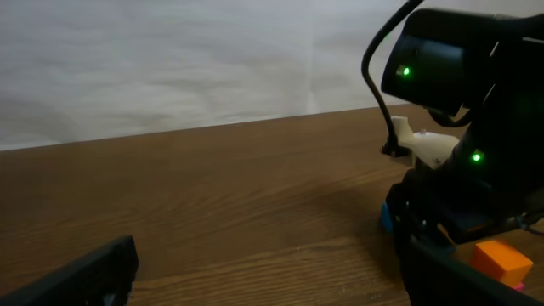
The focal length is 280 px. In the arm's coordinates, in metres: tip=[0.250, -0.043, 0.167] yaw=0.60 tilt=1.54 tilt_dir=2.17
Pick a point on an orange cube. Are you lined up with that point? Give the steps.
Orange cube: pixel (497, 259)
Where the gripper would land, going straight down: below the image
Error right in the image ≈ 0.176 m
Error up in the image ≈ 0.095 m
Image right, in the arm's axes = (cos(yaw), sin(yaw)) = (cos(0.60), sin(0.60)) = (0.825, 0.565)
Image up, in the arm's axes = (-sin(yaw), cos(yaw)) = (-0.565, 0.825)
Move = error right × image right + error up × image up = 0.176 × (0.825, 0.565) + 0.095 × (-0.565, 0.825) = (0.092, 0.178) m
New position = tip + move = (0.250, -0.043) + (0.092, 0.178) = (0.342, 0.135) m
Length of the move = √(0.092² + 0.178²) = 0.200 m
Lined up (within 0.02 m)? 0.200 ≥ 0.02, so no
